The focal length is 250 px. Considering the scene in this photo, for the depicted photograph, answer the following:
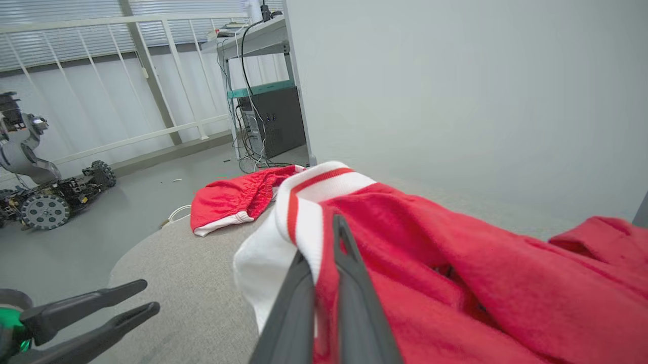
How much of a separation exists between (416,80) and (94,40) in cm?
249.1

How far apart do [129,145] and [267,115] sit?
4.823 feet

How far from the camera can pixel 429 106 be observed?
0.560 metres

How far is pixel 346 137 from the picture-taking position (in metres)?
0.871

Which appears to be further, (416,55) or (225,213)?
(416,55)

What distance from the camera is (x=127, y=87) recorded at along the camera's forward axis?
2058 mm

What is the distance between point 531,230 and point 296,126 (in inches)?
64.91

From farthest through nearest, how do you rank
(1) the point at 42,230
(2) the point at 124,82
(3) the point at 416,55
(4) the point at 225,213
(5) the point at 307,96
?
1. (2) the point at 124,82
2. (1) the point at 42,230
3. (5) the point at 307,96
4. (3) the point at 416,55
5. (4) the point at 225,213

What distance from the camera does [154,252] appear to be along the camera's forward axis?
1.275 feet

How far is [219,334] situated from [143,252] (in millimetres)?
261

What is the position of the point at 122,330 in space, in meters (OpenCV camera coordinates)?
(-0.137, 0.089, 0.166)

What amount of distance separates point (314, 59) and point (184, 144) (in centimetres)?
203.1

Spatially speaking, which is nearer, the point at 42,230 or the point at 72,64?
the point at 42,230

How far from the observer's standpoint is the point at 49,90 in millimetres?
1715

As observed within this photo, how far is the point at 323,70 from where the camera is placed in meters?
0.817

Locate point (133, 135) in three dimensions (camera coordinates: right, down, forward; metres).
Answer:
(-1.695, -0.594, 2.196)

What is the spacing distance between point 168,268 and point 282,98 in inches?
59.90

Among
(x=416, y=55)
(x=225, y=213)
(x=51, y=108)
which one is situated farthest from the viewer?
(x=51, y=108)

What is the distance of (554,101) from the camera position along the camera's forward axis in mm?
386

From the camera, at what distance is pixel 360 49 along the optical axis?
0.653 metres

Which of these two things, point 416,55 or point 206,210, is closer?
point 206,210

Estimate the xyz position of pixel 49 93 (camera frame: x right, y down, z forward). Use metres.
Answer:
(-2.005, -0.791, 1.722)

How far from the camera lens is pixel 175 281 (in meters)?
0.312
